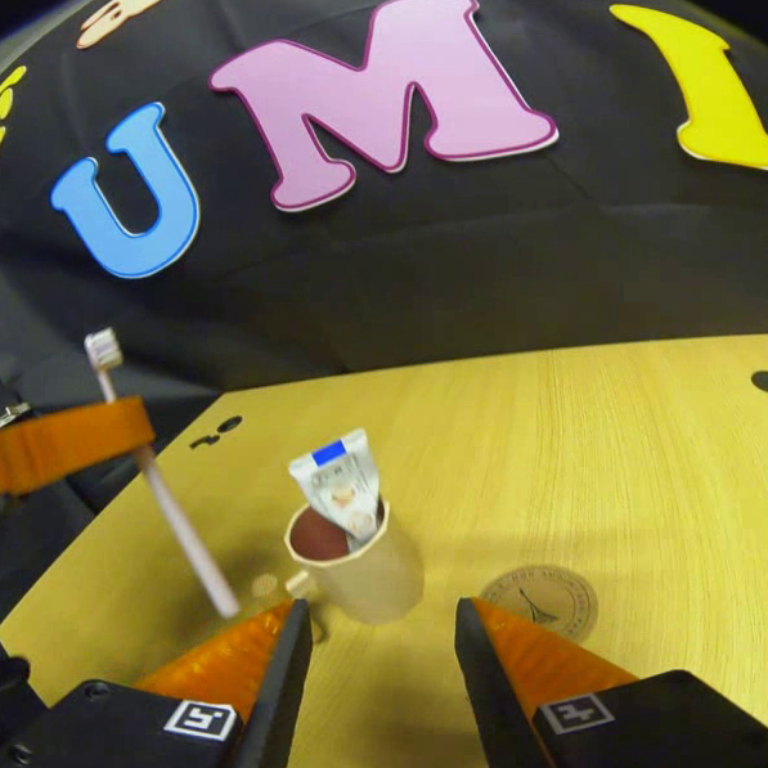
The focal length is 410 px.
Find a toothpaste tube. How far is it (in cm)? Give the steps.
Location: (335, 471)
Edge pixels: (315, 509), (379, 478)
Apparent size = sqrt((379 - 315)^2 + (509 - 478)^2) = 71 px
Real size: about 4.5 cm
Depth = focal length * real size / apparent size = 410 * 4.5 / 71 = 26.0 cm
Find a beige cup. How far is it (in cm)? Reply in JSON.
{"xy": [368, 580], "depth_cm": 26.4}
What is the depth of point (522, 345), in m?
0.571
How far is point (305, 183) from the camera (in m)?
0.435
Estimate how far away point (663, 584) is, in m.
0.229
